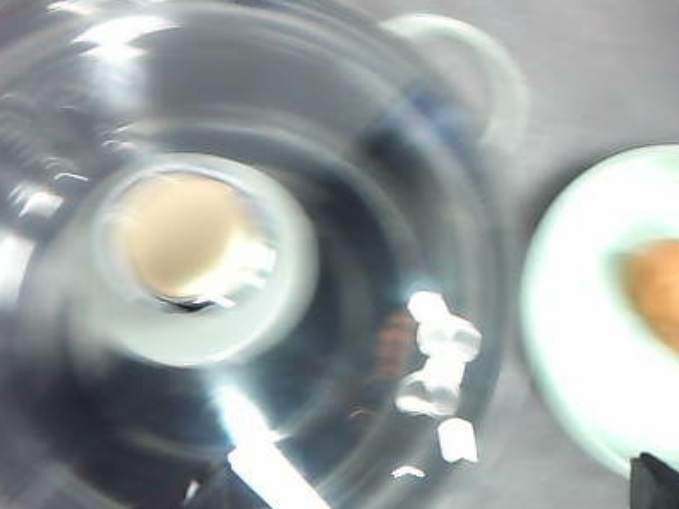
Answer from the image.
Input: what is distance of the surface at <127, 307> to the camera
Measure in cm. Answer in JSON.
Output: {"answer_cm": 25.6}
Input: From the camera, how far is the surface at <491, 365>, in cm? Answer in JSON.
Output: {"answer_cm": 29.5}
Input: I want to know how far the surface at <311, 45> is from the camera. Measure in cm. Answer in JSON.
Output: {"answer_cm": 32.3}
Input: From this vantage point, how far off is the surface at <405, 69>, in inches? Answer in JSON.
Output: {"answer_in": 12.6}
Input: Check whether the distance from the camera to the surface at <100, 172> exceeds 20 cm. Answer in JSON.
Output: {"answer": true}
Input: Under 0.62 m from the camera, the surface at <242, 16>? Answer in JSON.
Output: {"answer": true}
